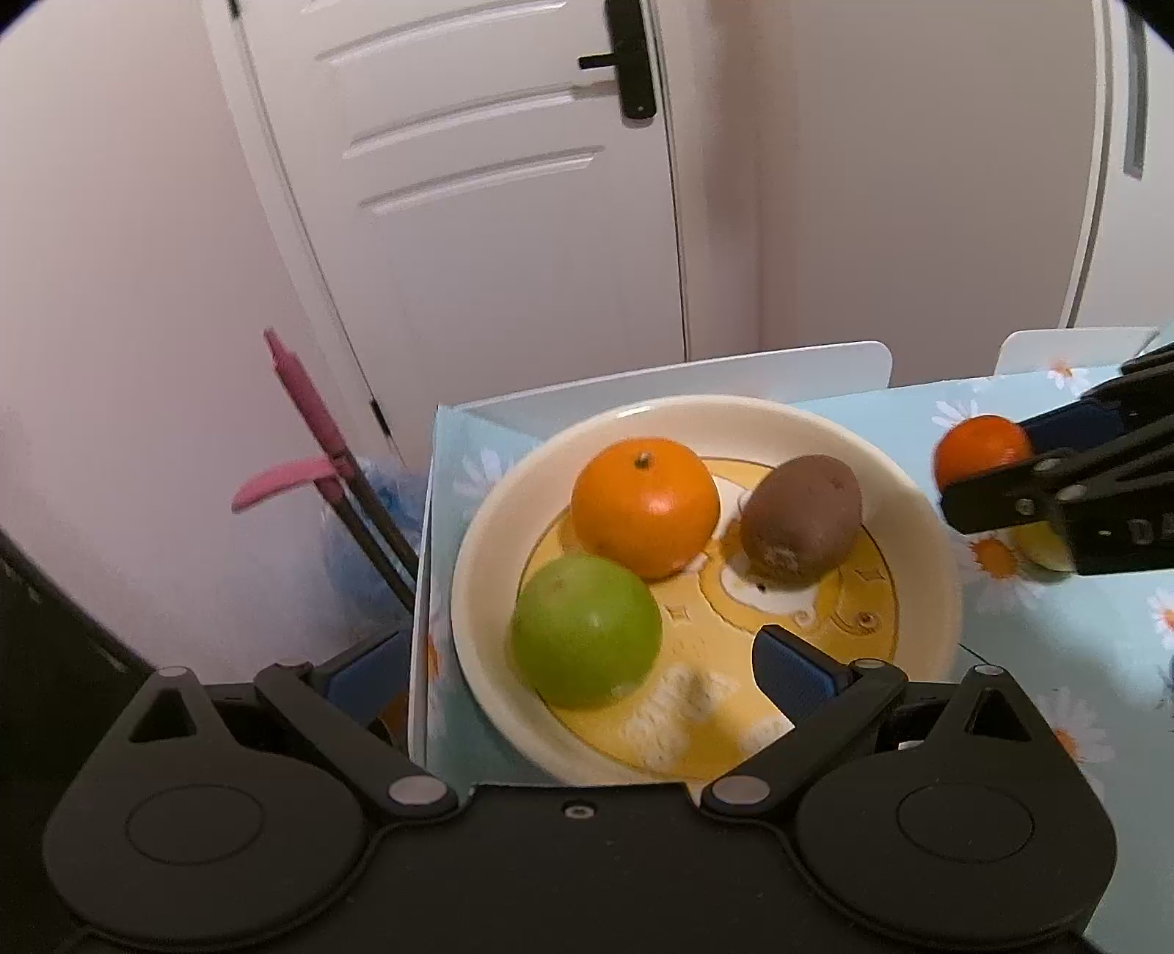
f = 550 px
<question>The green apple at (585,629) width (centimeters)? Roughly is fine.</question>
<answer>5</answer>
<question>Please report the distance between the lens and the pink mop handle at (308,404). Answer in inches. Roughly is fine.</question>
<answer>15</answer>
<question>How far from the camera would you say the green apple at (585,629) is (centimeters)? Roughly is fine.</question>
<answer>18</answer>
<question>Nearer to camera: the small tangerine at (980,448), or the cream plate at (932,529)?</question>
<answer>small tangerine</answer>
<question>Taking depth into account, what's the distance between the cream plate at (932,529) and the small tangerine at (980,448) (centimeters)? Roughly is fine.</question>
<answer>6</answer>
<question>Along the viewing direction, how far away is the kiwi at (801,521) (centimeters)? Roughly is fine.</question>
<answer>20</answer>
